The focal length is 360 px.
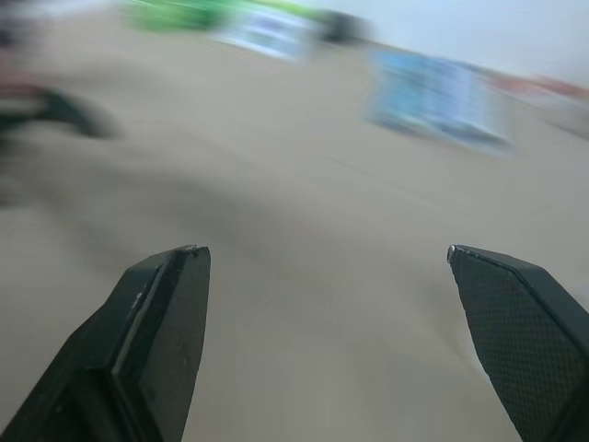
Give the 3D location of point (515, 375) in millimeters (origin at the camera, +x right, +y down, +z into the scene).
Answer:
(44, 31, 71)

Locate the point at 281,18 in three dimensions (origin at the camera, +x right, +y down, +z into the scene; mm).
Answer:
(-26, -345, 603)

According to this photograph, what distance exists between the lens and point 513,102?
474 millimetres

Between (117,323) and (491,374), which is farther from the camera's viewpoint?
(491,374)

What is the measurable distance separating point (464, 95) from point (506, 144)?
0.092 m

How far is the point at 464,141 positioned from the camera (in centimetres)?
39.0

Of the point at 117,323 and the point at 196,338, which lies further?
the point at 196,338

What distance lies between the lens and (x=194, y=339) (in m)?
0.081

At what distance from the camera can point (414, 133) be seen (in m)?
0.399

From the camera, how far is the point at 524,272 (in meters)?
0.073

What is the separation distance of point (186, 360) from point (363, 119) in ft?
1.268

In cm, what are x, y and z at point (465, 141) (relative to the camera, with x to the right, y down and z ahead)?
(18.5, -8.8, 38.9)

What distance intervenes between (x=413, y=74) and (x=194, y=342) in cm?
52.7

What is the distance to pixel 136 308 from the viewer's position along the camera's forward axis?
0.062 meters

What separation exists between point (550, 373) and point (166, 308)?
6.9cm

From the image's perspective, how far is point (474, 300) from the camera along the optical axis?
0.292 ft

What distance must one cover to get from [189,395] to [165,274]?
27 millimetres

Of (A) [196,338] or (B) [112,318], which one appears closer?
(B) [112,318]

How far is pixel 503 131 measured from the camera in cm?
40.1

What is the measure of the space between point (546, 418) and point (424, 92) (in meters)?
0.463

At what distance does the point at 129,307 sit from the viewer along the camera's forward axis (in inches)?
2.44
